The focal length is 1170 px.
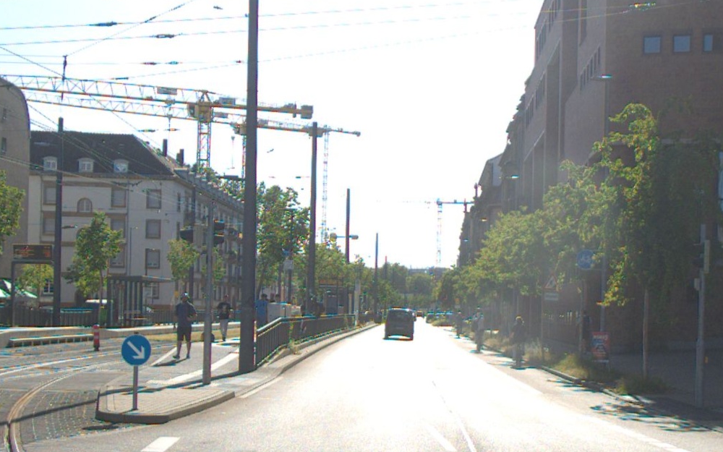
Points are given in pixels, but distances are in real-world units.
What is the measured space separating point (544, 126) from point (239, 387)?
2074 inches

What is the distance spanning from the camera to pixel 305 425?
56.6ft

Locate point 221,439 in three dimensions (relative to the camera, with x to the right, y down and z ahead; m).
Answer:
(-1.79, 2.60, 14.84)

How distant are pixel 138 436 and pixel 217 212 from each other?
996cm

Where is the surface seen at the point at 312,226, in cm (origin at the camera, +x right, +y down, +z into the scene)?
(-228, 0, 5430)

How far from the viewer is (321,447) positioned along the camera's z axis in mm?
14538

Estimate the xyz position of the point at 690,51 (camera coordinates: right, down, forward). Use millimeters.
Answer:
(13590, -6845, 48622)

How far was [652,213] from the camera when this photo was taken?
2793 centimetres

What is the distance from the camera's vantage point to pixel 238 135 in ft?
96.0

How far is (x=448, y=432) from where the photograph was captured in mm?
16886

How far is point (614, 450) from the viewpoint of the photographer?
15171mm

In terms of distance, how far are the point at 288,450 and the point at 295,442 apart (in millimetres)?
996

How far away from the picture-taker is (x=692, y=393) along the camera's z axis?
28798 millimetres

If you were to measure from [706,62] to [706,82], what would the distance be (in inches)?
30.6

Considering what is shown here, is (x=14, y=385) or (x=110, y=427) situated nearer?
(x=110, y=427)

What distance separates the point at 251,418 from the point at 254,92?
12.7 meters

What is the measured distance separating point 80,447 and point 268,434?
298cm

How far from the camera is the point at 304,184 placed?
54.6m

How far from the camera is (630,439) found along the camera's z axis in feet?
56.0
